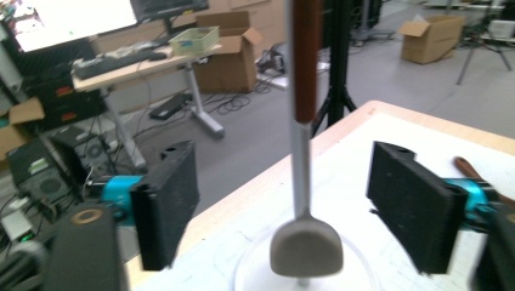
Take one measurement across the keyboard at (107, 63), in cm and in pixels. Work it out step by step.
Actual size ≈ 42.7 cm
Edges: (74, 73), (152, 51)
Size in the image = √((152 − 74)² + (73 − 51)²) = 81 px
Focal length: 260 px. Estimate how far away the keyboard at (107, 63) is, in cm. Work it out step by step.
Distance from the camera = focal length × actual size / size in the image = 260 × 42.7 / 81 = 137.1 cm
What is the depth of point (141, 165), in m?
1.640
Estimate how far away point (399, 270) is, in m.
0.392
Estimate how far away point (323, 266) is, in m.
0.293
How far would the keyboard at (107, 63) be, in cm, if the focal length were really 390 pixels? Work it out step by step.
Distance from the camera = focal length × actual size / size in the image = 390 × 42.7 / 81 = 205.6 cm
